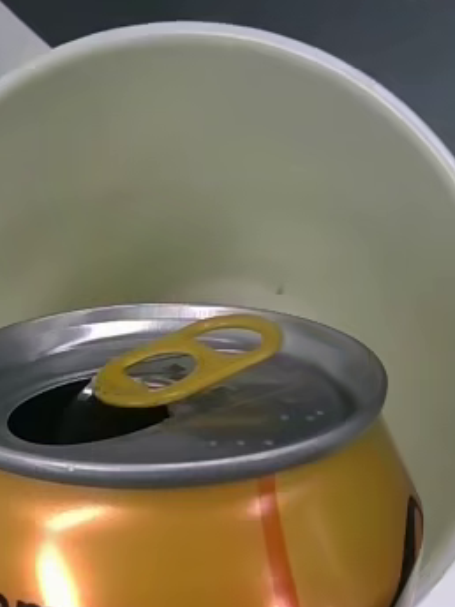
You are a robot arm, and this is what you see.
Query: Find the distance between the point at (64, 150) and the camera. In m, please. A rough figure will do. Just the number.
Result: 0.27
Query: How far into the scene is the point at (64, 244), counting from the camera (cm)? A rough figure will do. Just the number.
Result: 32
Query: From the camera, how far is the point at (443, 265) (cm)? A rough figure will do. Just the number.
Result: 24
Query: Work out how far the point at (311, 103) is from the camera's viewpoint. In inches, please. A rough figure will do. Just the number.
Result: 9
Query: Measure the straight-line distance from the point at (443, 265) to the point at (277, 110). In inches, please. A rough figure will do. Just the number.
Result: 3
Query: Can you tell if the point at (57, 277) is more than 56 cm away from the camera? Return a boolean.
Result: False
